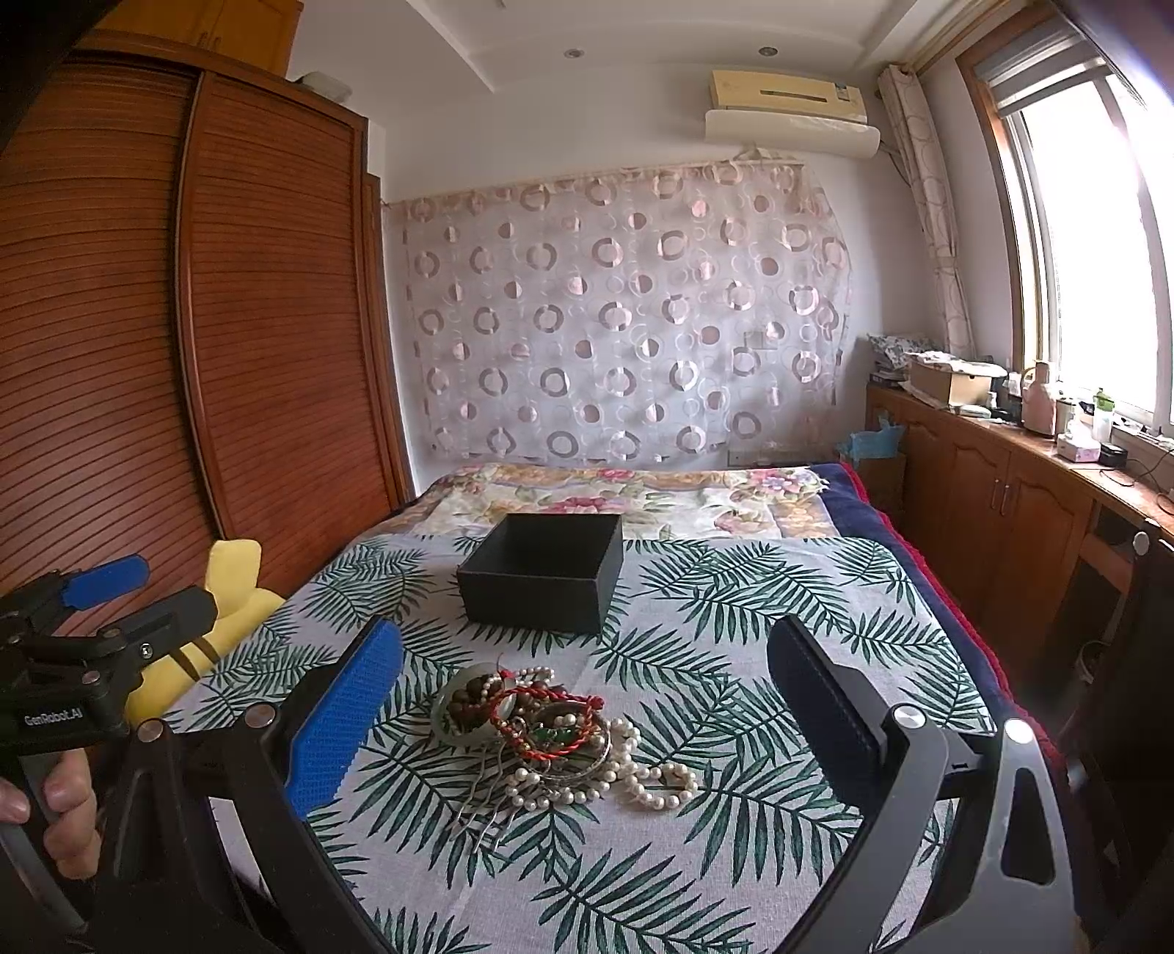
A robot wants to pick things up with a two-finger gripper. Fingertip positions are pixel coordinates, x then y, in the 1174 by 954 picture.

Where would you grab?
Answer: [[495, 763], [570, 682]]

